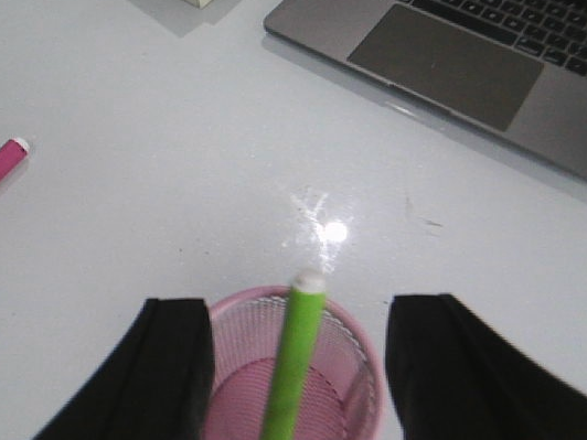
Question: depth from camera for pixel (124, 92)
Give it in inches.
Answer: 16.9

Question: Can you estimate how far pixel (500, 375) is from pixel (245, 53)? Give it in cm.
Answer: 41.0

